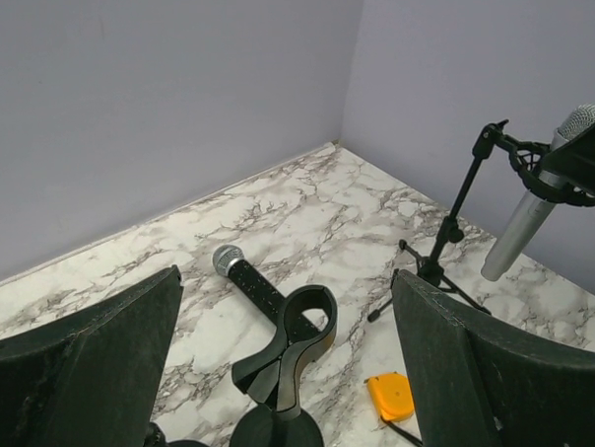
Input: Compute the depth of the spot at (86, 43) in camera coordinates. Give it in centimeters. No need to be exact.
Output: It's about 51 centimeters away.
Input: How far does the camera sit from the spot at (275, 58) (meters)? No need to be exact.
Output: Looks like 0.73 meters.
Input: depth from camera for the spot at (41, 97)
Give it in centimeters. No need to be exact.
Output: About 50 centimeters from the camera.
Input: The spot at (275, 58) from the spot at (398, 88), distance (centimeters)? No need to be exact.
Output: The distance is about 28 centimeters.
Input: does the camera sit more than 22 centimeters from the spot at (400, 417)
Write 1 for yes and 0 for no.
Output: 1
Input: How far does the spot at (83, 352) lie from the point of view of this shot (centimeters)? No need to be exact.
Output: I'd say 8 centimeters.
